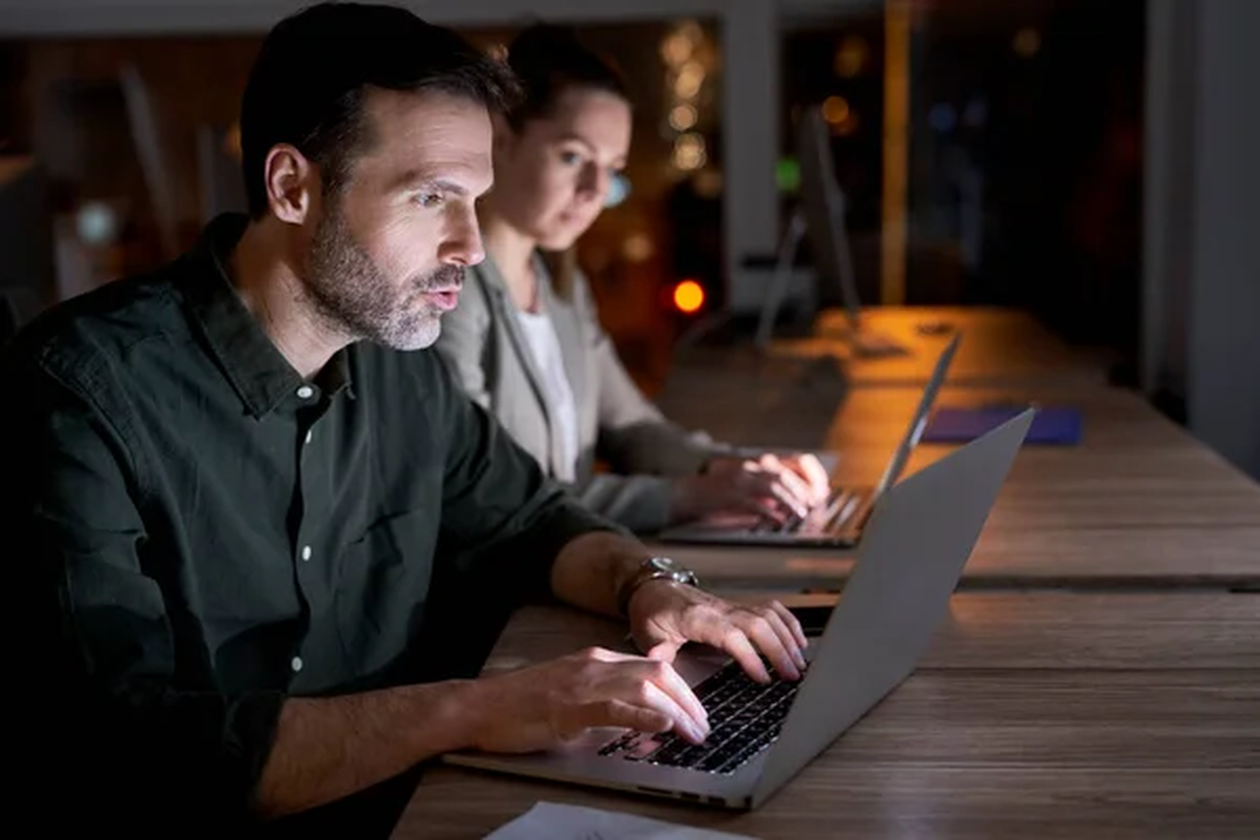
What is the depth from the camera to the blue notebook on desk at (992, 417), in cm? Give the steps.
Edges: (925, 424), (1082, 426)
Actual size across the view ≈ 27.5 cm
Size in the image = √((1082 − 925)² + (426 − 424)²) = 157 px
Focal length ≈ 1660 px
Depth = focal length × actual size / size in the image = 1660 × 27.5 / 157 = 290.8 cm
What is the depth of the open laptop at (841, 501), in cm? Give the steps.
Edges: (660, 539), (961, 337)
Actual size across the view ≈ 45.7 cm
Size in the image = √((961 − 660)² + (539 − 337)²) = 362 px
Depth = focal length × actual size / size in the image = 1660 × 45.7 / 362 = 209.6 cm
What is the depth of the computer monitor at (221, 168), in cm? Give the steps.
Edges: (205, 125), (213, 218)
Actual size across the view ≈ 21.4 cm
Size in the image = √((213 − 205)² + (218 − 125)²) = 93 px
Depth = focal length × actual size / size in the image = 1660 × 21.4 / 93 = 382.0 cm
